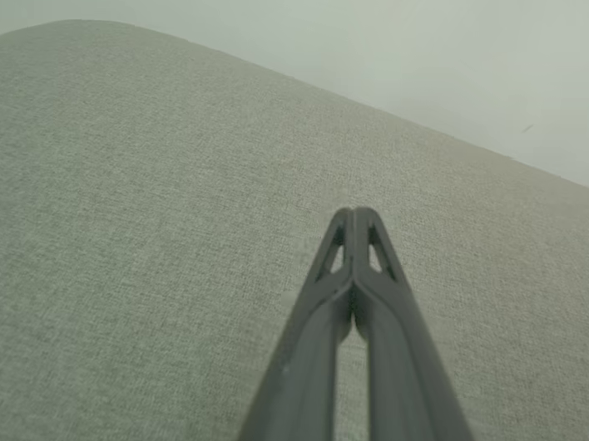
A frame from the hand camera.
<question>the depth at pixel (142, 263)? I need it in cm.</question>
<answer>19.3 centimeters</answer>
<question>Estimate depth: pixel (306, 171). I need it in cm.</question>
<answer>27.1 centimeters</answer>
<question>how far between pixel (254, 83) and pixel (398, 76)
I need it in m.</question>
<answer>0.270 meters</answer>
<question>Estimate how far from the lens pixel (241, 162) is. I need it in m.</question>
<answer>0.260 meters</answer>
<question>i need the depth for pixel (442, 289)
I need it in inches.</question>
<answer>8.7 inches</answer>
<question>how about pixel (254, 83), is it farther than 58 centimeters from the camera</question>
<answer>No</answer>
